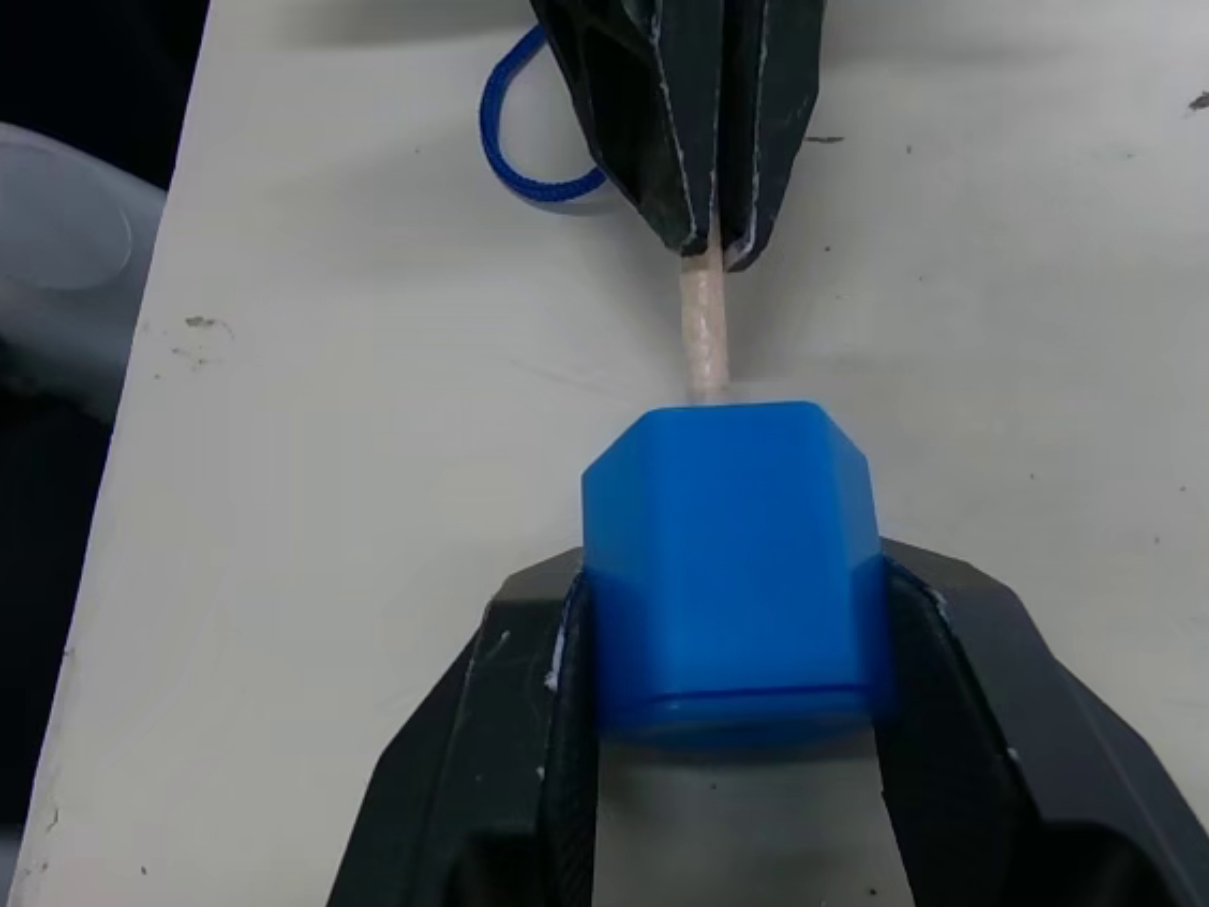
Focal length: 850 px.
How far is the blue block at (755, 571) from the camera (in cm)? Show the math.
Real size ≈ 2.9 cm
Edges: (592, 585), (882, 561)
Size in the image = √((882 − 592)² + (585 − 561)²) = 291 px
Distance = focal length × real size / size in the image = 850 × 2.9 / 291 = 8.5 cm
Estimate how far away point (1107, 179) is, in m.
0.122
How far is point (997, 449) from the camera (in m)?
0.105
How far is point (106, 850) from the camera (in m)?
0.091
